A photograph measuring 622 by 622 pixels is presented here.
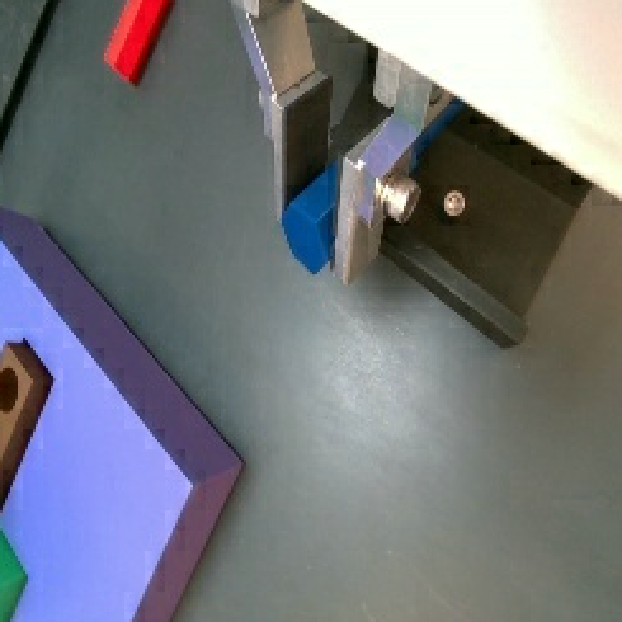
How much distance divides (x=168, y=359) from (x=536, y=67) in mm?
241

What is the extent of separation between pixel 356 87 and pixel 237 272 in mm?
108

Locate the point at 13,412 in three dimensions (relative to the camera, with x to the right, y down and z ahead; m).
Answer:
(-0.165, 0.042, 0.213)

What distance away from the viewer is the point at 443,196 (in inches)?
8.02

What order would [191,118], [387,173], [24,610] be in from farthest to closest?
[191,118] > [24,610] > [387,173]

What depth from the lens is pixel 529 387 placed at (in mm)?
191

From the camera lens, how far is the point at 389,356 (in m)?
0.213

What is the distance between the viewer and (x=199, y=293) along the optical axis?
0.837ft

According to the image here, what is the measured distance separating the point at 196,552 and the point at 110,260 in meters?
0.164

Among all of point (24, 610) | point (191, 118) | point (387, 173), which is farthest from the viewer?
point (191, 118)

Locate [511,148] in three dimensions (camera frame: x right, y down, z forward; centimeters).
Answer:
(9.5, -5.8, 18.9)

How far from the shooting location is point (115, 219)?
28.4cm

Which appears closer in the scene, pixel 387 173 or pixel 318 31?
pixel 387 173

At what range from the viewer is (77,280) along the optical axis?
27.0cm

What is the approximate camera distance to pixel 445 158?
0.205 metres

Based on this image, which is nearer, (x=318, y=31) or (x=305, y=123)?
(x=305, y=123)

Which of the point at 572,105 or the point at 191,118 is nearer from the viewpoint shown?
the point at 572,105

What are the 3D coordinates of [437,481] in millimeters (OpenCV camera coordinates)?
(64, 64, 200)

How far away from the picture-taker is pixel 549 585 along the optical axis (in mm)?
182

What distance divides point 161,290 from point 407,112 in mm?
205

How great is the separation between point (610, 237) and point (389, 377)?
11.2 centimetres

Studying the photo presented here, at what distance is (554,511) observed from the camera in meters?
0.183

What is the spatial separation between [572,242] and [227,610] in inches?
9.34
